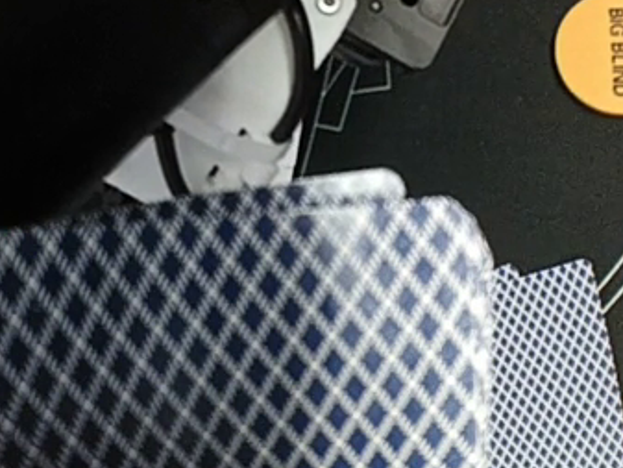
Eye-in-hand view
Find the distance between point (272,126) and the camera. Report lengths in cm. 15.1
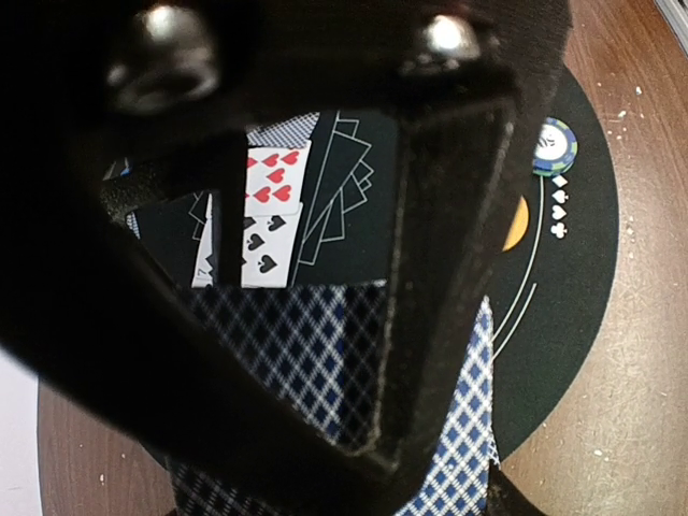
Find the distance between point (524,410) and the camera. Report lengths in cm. 17.1
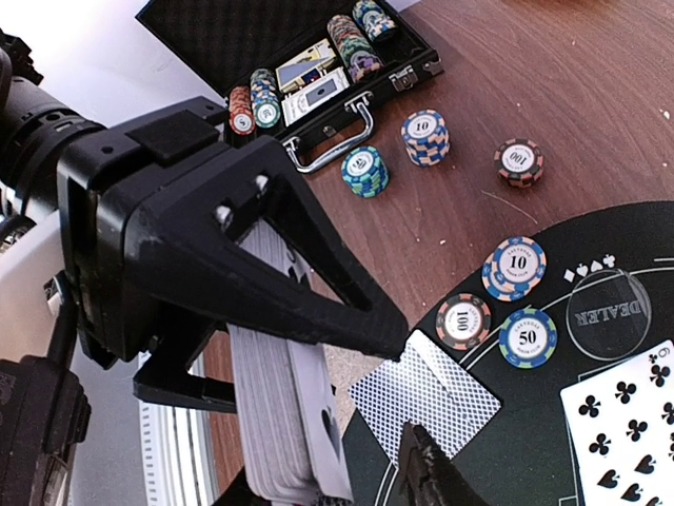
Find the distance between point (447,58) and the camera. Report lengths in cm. 35.4
